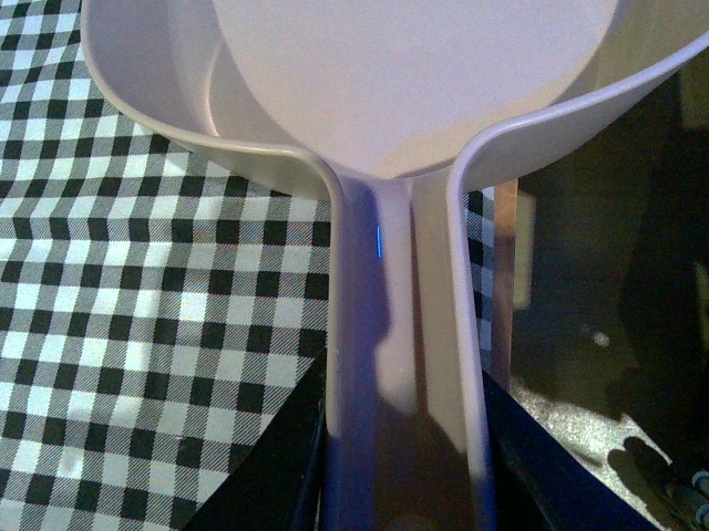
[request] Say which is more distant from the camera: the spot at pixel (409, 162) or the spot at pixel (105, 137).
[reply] The spot at pixel (105, 137), I'd say.
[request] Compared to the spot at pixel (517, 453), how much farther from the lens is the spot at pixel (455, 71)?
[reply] I'd say 4 in.
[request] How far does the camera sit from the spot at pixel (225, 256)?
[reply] Somewhere near 7 in.
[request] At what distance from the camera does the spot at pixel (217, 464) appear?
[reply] About 6 in.
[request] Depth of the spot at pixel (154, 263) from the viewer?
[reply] The camera is 7 in from the spot at pixel (154, 263).
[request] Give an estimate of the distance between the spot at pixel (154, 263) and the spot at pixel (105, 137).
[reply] It's about 3 in.
